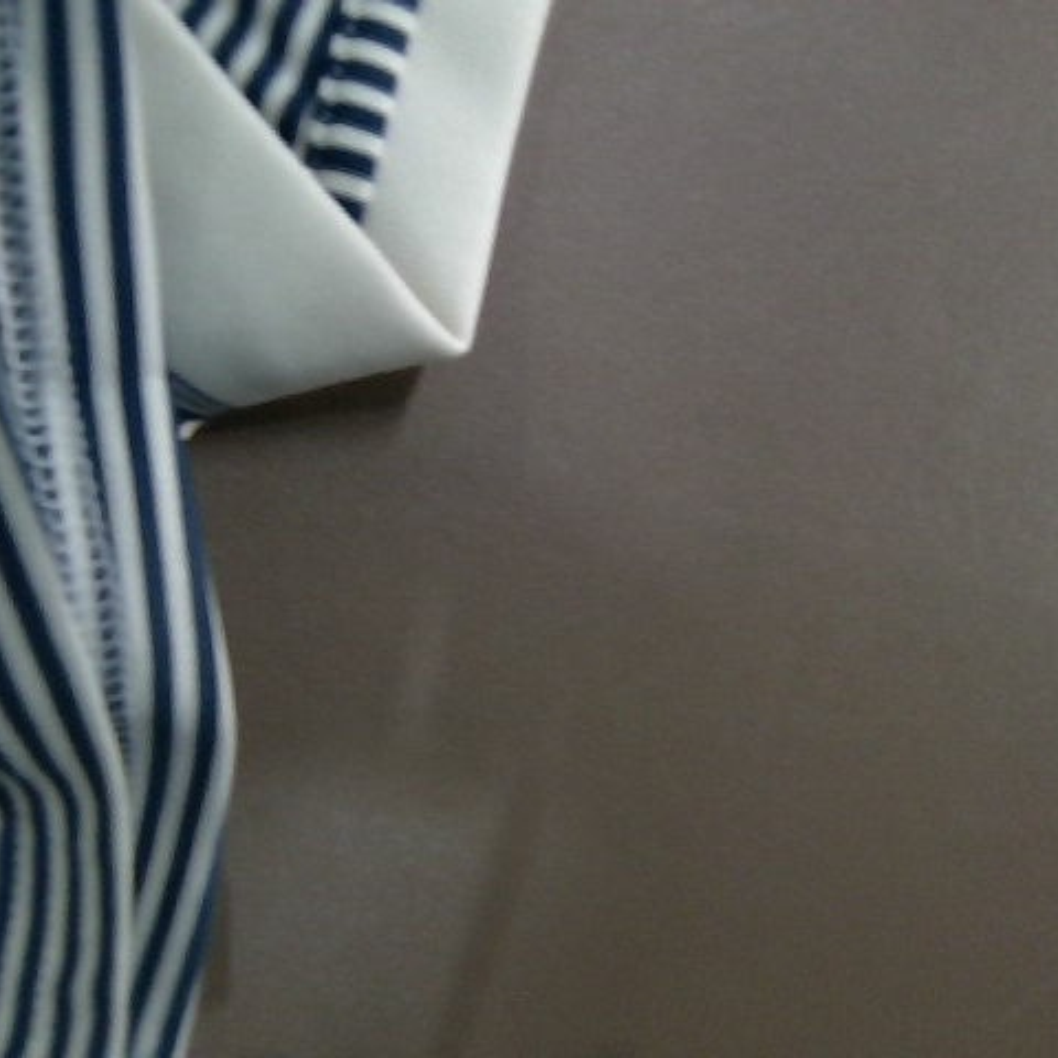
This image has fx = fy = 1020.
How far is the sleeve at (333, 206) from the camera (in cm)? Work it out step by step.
Physical size ≈ 5.0 cm
Opposite edges: (153, 206), (499, 206)
Size in pixels = 499 - 153 = 346 px
Depth = focal length × physical size / size in pixels = 1020 × 5.0 / 346 = 14.7 cm
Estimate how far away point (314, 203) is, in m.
0.142
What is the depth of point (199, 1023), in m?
0.160
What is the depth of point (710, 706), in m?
0.184
